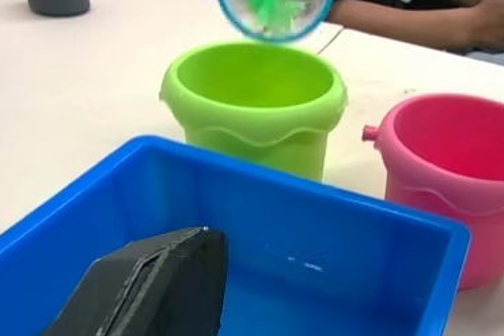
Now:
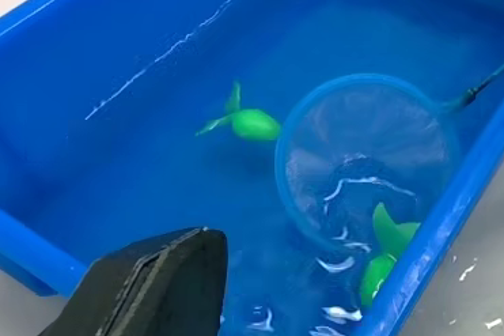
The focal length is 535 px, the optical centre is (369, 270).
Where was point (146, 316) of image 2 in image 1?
on the gripper
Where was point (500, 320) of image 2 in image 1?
out of view
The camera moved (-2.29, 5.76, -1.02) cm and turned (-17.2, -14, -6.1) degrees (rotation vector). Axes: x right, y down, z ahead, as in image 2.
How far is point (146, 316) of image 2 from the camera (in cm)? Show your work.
In image 1: it moves with the camera, so can't triangulate
Depth ≈ 6.2 cm
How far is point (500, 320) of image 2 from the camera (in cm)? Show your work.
In image 1: out of view, so can't triangulate
Depth ≈ 25.1 cm
